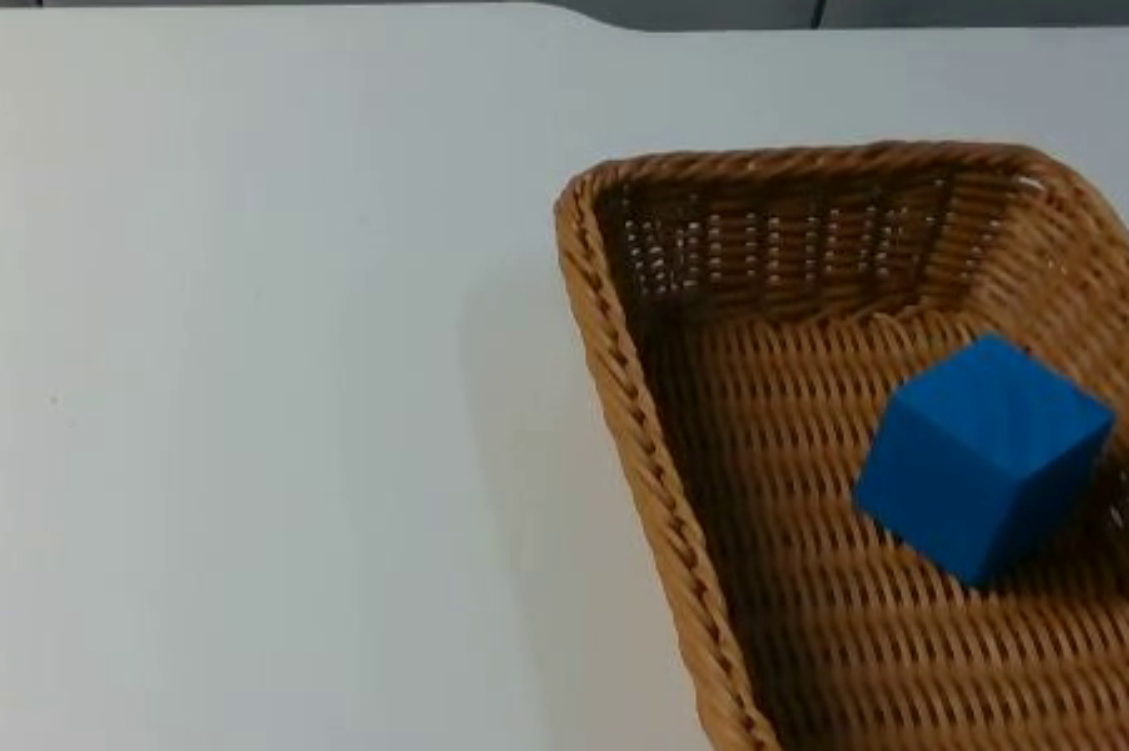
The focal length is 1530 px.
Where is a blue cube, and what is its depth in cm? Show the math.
Position in the image: (987, 441)
Edges: (918, 548), (1040, 365)
Size in pixels = sqrt((1040 - 918)^2 + (548 - 365)^2) = 220 px
True size ≈ 6.8 cm
Distance = focal length * true size / size in pixels = 1530 * 6.8 / 220 = 47.3 cm
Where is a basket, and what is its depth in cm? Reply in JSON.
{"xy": [927, 737], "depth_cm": 46.2}
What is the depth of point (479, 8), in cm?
75.7
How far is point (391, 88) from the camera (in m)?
0.71
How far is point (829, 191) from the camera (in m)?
0.57
